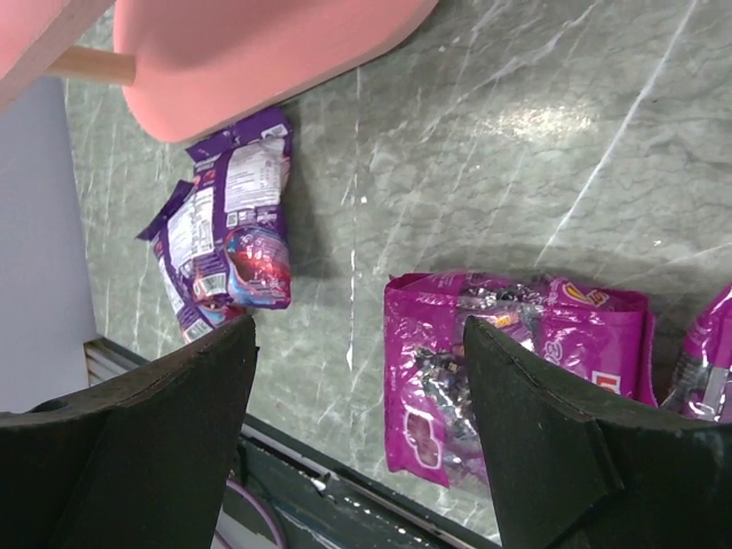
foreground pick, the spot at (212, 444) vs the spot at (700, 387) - The spot at (212, 444).
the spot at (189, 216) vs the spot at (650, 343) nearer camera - The spot at (650, 343).
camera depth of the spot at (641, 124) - 24.2 centimetres.
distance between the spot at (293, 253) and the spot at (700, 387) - 31.6 centimetres.
